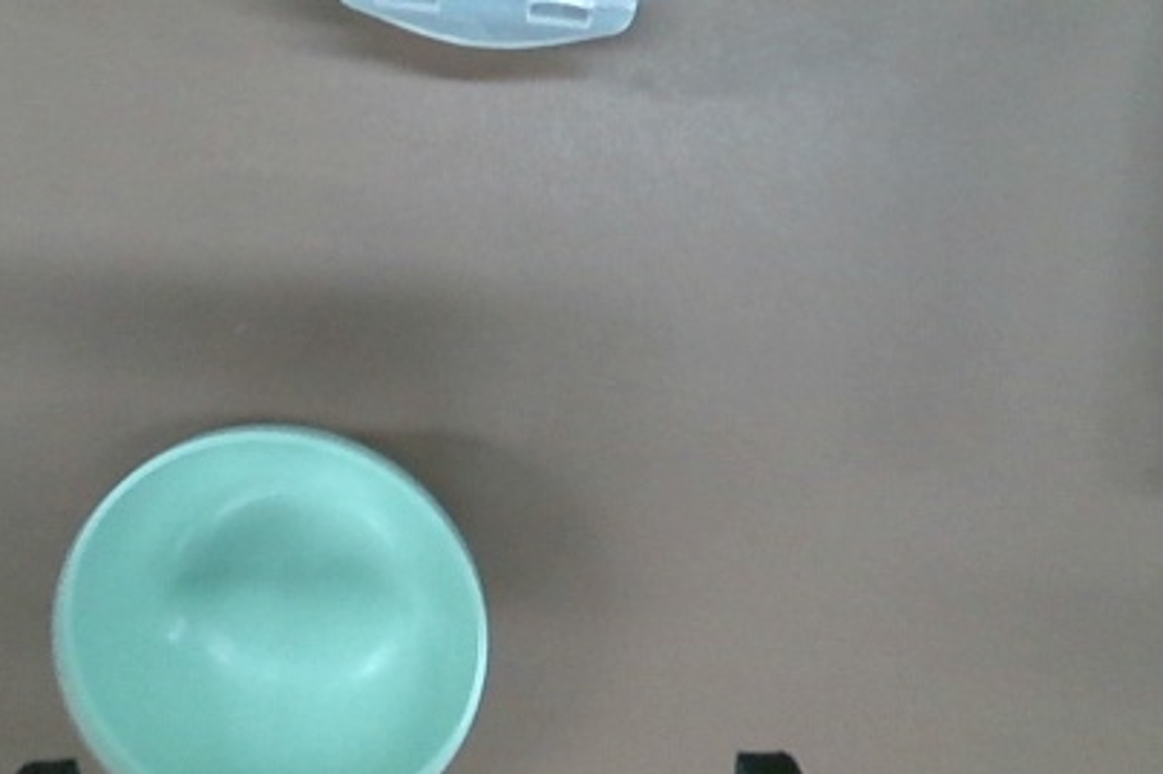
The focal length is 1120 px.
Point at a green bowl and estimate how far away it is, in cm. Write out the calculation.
Location: (269, 599)
Opposite edges: (56, 635), (485, 635)
Apparent span = 485 - 56 = 429 px
Actual span ≈ 13.9 cm
Depth = focal length · actual span / apparent span = 1120 · 13.9 / 429 = 36.3 cm
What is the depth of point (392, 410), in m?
0.379
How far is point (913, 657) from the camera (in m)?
0.386
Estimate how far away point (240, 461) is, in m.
0.370
